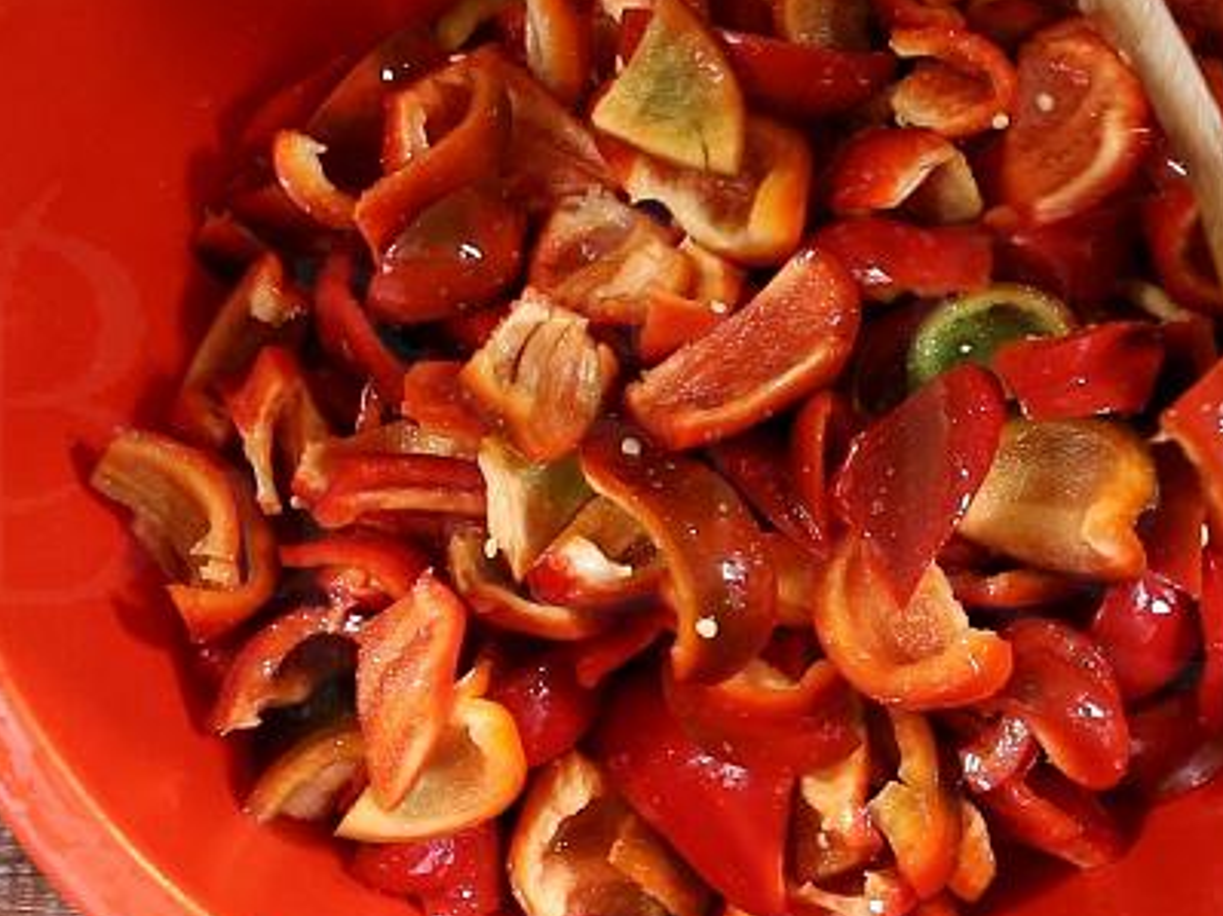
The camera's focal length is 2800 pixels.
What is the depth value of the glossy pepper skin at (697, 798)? 77 centimetres
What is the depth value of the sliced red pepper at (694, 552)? 77 centimetres
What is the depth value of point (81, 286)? 84 centimetres
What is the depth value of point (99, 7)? 84 centimetres
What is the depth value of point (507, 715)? 77 centimetres
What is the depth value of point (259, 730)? 82 centimetres
